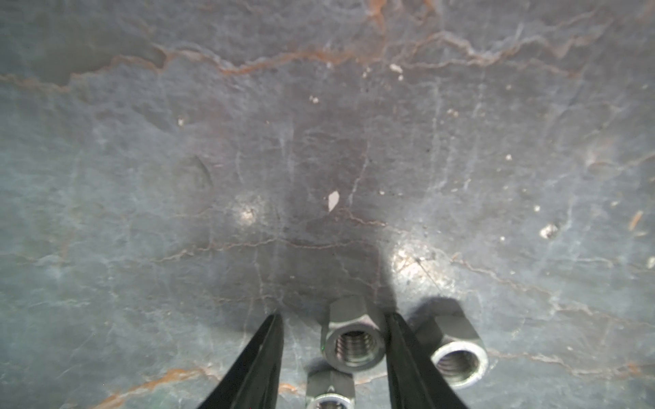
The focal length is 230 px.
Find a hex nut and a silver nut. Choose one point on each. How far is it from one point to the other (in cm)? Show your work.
Hex nut: at (331, 385), depth ≈ 9.7 cm
Silver nut: at (449, 338), depth ≈ 8.5 cm
Offset across the image ≈ 5.1 cm
Depth offset = 9.7 - 8.5 = 1.2 cm
Straight-line distance = sqrt(offset across the image^2 + depth offset^2) = sqrt(5.1^2 + 1.2^2) = 5.2 cm
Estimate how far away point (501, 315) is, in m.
0.096
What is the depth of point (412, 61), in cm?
6.7
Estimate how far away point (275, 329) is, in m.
0.090
